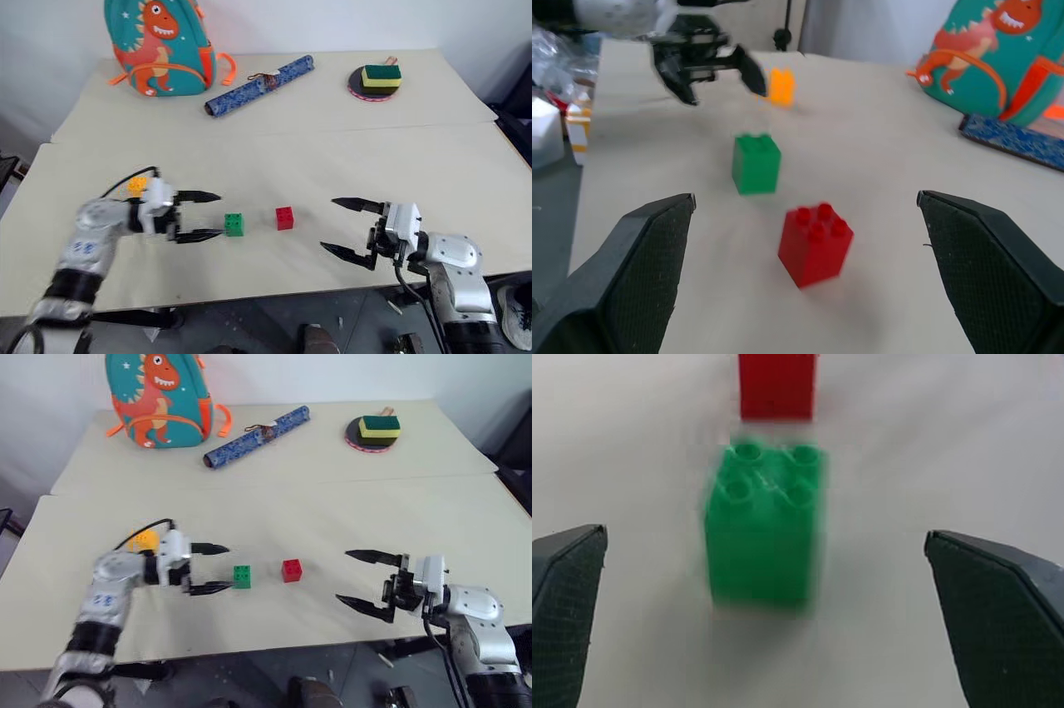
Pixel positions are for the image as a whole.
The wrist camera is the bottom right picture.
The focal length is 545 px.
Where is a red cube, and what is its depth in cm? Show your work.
Location: (779, 361)
Edges: (739, 362), (817, 362)
Size in the image = 817 − 739 = 78 px
Real size ≈ 3.3 cm
Depth = focal length × real size ÷ size in the image = 545 × 3.3 ÷ 78 = 23.1 cm
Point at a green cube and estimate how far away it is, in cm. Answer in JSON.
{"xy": [765, 526], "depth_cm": 14.4}
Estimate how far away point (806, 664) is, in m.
0.15
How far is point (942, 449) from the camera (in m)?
0.22
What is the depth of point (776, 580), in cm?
15.7
